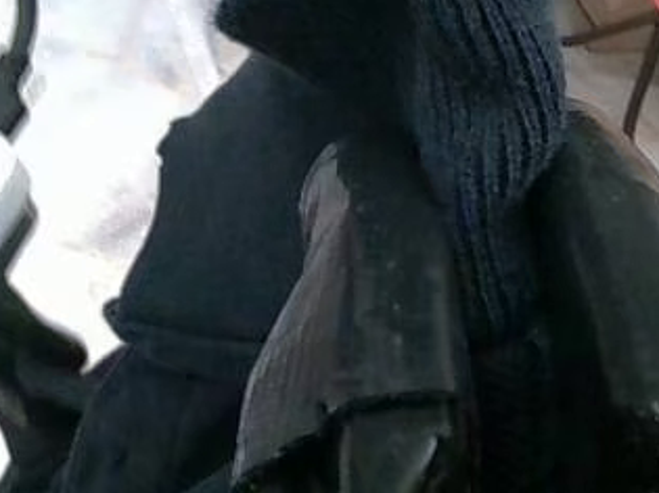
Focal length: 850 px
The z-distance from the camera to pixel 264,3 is 84 millimetres.
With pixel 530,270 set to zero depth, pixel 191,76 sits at 1129 millimetres.
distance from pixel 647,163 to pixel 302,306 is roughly 33 millimetres
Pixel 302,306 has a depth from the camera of 63 millimetres.
